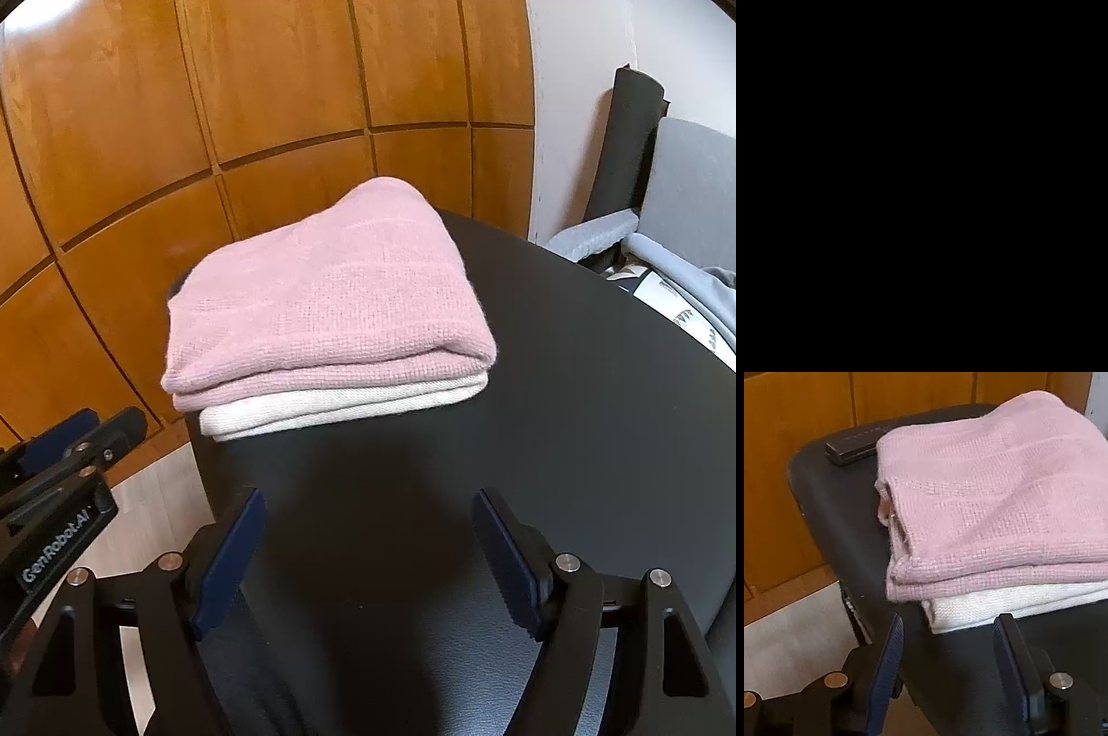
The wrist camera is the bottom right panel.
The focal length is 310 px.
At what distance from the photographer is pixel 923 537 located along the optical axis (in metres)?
0.20

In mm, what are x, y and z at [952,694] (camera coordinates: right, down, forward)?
(18, 104, 213)

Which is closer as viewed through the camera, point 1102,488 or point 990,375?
point 1102,488

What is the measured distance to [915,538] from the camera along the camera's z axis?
0.640ft

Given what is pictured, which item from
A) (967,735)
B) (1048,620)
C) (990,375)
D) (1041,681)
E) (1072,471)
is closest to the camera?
(1041,681)

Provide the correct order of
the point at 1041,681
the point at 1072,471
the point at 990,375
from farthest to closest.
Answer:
the point at 990,375
the point at 1072,471
the point at 1041,681

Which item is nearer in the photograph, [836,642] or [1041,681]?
[1041,681]

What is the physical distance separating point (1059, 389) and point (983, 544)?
1180 millimetres

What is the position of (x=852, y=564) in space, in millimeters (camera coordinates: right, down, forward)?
(-76, 11, 316)

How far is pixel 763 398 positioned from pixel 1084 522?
2.044 ft

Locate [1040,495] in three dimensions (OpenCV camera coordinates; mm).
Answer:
(84, -43, 214)

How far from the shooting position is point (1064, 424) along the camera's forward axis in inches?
10.43

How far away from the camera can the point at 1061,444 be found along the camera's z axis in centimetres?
24.7

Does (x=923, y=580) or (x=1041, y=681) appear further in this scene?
(x=923, y=580)

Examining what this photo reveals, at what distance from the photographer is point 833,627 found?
867mm

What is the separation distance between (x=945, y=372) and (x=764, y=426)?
0.47 m

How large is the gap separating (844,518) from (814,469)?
16.7 centimetres

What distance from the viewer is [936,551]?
19.1cm

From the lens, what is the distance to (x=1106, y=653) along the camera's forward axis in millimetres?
236

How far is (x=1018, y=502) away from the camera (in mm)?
212

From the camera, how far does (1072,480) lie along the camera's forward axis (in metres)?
0.22

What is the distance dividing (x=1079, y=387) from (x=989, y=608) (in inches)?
52.93
